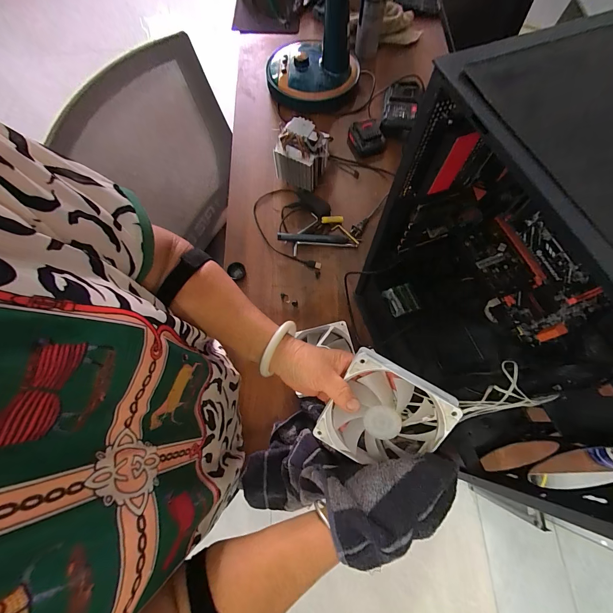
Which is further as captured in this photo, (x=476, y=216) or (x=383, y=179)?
(x=383, y=179)

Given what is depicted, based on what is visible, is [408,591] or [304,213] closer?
[304,213]

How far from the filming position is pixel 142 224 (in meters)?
0.30

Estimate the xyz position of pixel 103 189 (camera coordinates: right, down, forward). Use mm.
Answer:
(-179, -103, 266)

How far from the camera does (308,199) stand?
2.317ft

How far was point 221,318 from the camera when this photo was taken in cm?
36.6

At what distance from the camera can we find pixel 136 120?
0.68m

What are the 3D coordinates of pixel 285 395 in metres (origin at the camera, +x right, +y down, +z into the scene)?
(-0.040, 0.169, 0.573)

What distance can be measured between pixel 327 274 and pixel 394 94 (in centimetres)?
51.1

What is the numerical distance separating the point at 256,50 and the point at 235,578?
45.25 inches

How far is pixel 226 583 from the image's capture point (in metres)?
0.28

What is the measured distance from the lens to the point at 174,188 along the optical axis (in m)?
0.82

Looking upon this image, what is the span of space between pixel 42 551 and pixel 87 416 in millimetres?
69

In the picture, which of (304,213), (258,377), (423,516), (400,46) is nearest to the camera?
(423,516)

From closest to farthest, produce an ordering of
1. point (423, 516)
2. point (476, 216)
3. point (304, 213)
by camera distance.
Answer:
point (423, 516), point (476, 216), point (304, 213)

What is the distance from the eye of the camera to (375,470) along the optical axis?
32.0cm

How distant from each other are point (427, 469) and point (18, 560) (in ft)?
1.01

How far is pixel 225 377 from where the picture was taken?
400mm

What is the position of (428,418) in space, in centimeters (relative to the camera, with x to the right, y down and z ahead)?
(13.6, 12.4, 33.7)

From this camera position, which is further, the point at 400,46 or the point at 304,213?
the point at 400,46

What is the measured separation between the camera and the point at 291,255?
676 millimetres

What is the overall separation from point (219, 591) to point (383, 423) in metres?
0.22

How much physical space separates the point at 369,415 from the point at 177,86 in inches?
32.42
